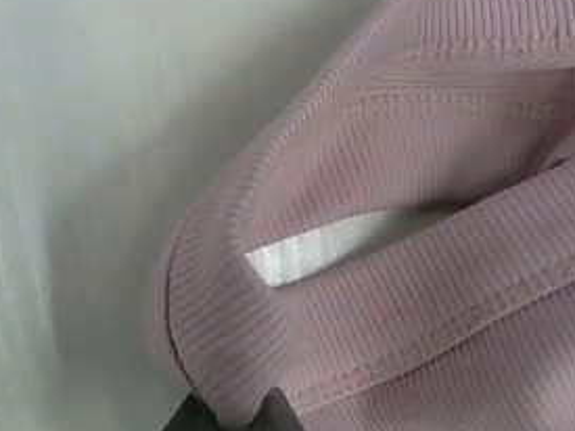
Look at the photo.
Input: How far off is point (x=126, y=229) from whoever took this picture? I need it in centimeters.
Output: 15.0
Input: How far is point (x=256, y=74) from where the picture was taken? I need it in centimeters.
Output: 16.2
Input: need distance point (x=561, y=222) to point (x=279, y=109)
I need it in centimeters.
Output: 5.7
